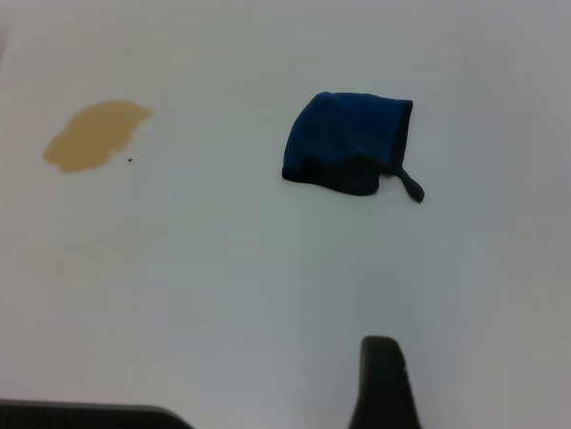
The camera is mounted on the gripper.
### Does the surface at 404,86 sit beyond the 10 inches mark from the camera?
yes

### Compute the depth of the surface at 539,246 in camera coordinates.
approx. 540 millimeters

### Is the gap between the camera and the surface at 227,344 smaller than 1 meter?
yes

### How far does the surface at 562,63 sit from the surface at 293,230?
approx. 387 millimeters

